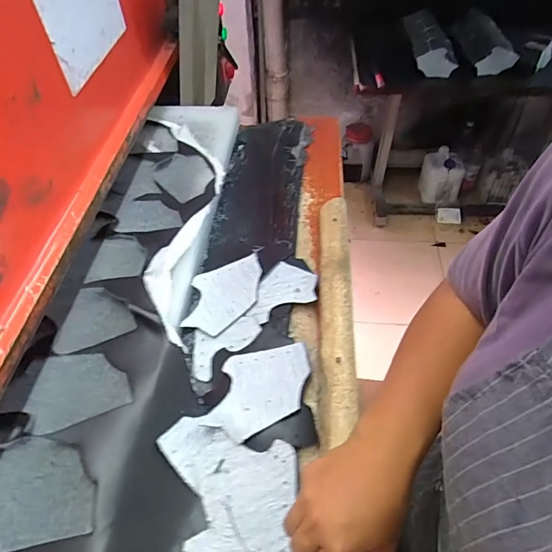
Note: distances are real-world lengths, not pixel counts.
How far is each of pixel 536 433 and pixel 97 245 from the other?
0.600m

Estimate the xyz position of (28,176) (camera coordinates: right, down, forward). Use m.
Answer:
(-0.289, -0.116, 0.501)

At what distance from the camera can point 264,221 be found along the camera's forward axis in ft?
2.318

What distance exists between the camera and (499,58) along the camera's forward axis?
1.404 meters

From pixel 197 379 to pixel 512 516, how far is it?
14.91 inches

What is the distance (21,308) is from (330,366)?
0.353m

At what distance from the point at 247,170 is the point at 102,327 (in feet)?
1.323

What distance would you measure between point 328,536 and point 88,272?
1.551 ft

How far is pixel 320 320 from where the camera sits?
0.547 m

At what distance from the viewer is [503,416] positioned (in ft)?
0.779

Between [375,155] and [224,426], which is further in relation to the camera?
[375,155]

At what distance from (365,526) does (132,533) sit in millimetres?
221

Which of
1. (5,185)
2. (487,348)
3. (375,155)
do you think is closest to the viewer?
(487,348)

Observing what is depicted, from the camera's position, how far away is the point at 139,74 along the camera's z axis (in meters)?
0.792

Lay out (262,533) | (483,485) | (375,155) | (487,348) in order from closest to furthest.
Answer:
(483,485) < (487,348) < (262,533) < (375,155)

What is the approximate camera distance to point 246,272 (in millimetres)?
614

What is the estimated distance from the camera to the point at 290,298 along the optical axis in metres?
0.568

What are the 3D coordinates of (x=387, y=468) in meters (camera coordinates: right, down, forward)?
(0.087, 0.150, 0.336)

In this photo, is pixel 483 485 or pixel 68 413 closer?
pixel 483 485

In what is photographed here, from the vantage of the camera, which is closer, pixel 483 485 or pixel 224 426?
pixel 483 485

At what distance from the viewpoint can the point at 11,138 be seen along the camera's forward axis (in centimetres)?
46.7

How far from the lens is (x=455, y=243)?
1.932 m

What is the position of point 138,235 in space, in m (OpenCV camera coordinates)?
(-0.209, -0.062, 0.654)
